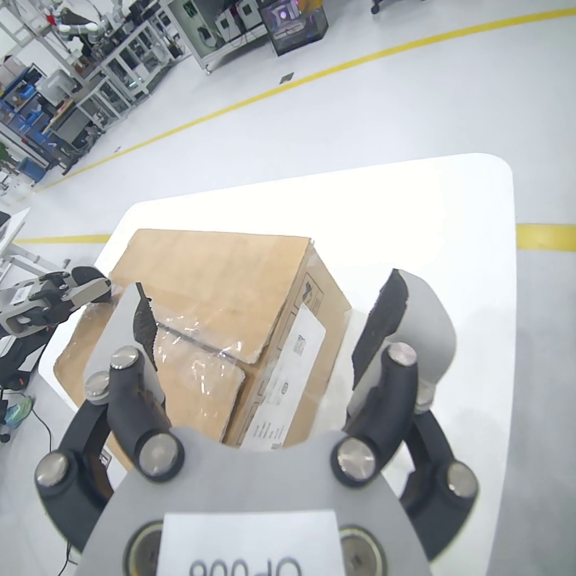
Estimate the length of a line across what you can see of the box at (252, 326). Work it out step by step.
True span ≈ 26.3 cm
Opposite edges: (190, 231), (313, 421)
Span in the image = √((313 - 190)² + (421 - 231)²) = 226 px
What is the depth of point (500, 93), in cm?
107.0
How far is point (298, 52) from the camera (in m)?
2.269
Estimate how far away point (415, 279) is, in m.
0.094
